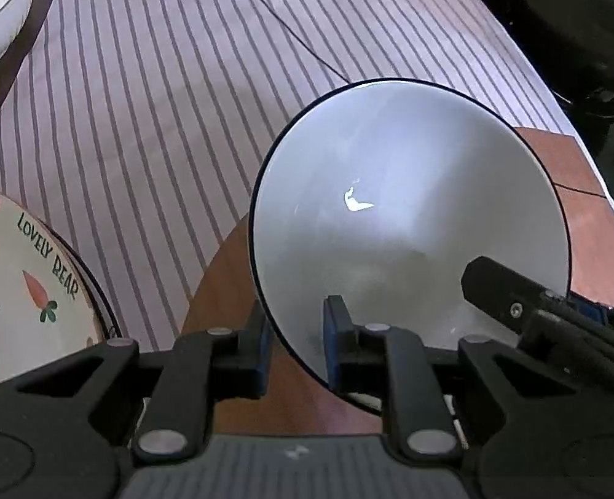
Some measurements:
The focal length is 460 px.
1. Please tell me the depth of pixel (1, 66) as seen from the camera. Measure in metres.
About 0.255 metres
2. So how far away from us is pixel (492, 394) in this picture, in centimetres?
About 7.5 centimetres
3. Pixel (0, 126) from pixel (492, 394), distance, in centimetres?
About 30.3 centimetres
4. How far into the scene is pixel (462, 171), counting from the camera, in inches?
About 7.3 inches
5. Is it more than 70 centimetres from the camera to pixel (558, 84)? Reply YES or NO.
NO
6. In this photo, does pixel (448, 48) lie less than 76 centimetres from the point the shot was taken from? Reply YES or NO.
YES
